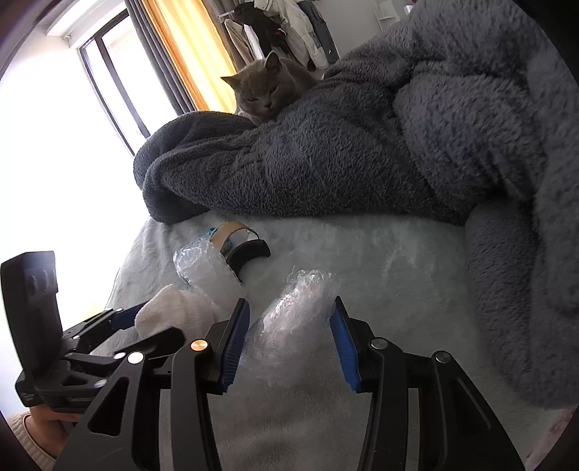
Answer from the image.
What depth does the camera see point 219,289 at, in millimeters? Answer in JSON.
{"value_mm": 162}
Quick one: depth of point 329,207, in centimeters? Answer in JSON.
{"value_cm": 22.6}
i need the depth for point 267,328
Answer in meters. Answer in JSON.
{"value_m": 0.102}
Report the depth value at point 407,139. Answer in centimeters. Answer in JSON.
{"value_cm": 15.9}
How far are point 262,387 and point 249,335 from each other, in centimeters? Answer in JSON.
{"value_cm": 5.5}
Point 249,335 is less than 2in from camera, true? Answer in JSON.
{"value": false}
